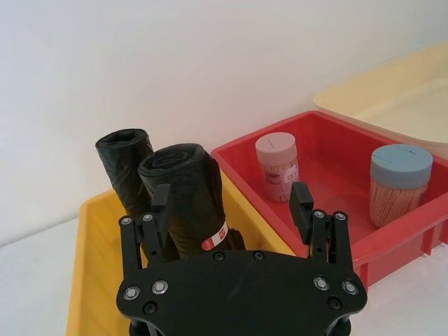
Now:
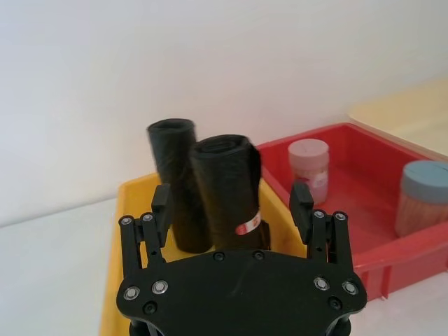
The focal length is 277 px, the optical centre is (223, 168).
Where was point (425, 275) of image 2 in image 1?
[403, 262]
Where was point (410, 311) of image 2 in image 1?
[391, 303]
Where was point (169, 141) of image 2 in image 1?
[121, 155]
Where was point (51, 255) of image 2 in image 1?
[10, 291]
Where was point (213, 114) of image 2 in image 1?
[174, 116]
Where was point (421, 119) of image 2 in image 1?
[384, 100]
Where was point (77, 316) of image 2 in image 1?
out of view
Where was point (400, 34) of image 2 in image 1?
[355, 17]
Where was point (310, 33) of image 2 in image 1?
[266, 22]
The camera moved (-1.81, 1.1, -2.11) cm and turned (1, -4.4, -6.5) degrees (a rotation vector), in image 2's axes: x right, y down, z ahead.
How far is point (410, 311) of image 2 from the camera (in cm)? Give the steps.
Same point in image 1: (391, 303)
Lens distortion: small
Corrected for the turn = (391, 303) rotated by (-1, 4.4, 6.5) degrees = (405, 337)
Shift in y = 337 − 311 = 26 px
Pixels from centre = 337 − 168 = 169 px
Depth = (focal length × move down − pixels from centre × move ahead) / shift = (277 × 1.1 − 169 × (-2.11)) / 26 = (304.7 − (-356.59)) / 26 = 661.29 / 26 = 25.4 cm
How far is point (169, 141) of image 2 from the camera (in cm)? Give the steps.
Same point in image 1: (121, 155)
Lens distortion: small
Corrected for the turn = (121, 155) rotated by (-1, 4.4, 6.5) degrees = (146, 150)
Shift in x = 146 − 169 = -23 px
Pixels from centre = 146 − 223 = -77 px
Depth = (focal length × move right − pixels from centre × move ahead) / shift = (277 × (-1.81) − (-77) × (-2.11)) / (-23) = (-501.37 − 162.47) / (-23) = -663.84 / (-23) = 28.9 cm
